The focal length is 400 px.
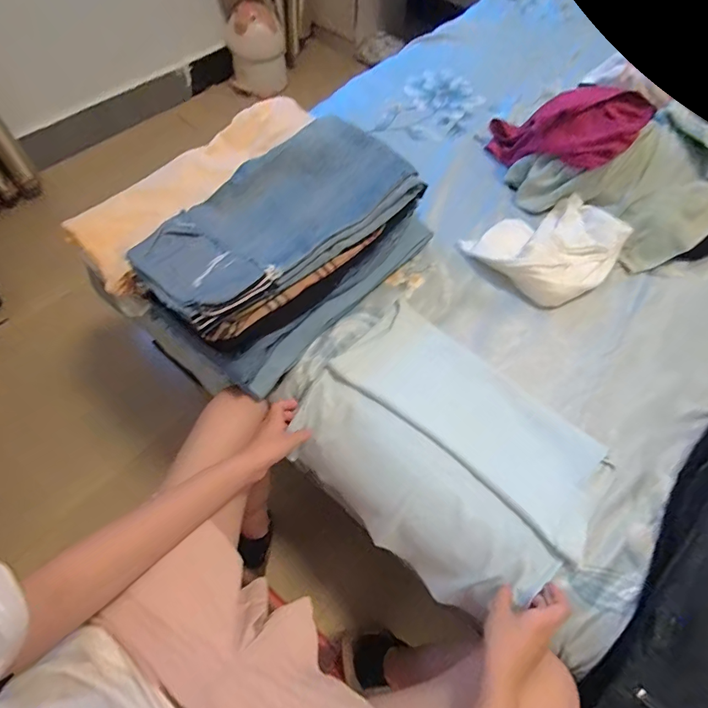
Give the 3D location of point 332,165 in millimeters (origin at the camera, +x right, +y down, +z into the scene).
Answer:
(-34, -306, 657)

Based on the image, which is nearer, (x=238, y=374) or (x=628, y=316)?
(x=238, y=374)

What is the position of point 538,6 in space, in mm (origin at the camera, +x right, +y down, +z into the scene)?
(576, -1084, 1262)

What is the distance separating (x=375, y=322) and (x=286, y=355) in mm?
162

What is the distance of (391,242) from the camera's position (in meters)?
0.698

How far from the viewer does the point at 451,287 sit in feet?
2.398

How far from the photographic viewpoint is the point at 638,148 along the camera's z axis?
0.751m

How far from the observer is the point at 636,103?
0.737 m

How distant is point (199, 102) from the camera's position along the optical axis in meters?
1.747

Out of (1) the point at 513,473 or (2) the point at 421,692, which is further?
(1) the point at 513,473

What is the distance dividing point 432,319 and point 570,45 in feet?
3.523

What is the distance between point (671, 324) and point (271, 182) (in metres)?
0.727

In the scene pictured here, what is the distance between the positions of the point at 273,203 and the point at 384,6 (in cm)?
182.9

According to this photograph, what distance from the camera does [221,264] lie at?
564 mm

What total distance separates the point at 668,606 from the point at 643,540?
3.32 inches

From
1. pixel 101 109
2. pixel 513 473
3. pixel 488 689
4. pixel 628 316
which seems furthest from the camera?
pixel 101 109

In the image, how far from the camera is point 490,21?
122.7cm

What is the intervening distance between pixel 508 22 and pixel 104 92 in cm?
143.9

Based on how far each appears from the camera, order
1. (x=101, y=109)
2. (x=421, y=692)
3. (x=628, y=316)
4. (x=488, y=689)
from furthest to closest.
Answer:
(x=101, y=109) > (x=628, y=316) > (x=421, y=692) > (x=488, y=689)

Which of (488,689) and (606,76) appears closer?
(488,689)

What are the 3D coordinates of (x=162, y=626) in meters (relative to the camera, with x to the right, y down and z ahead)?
(-0.221, 0.314, 0.467)

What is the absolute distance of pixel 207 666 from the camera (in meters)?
0.462

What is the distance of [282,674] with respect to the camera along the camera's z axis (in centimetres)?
46.7
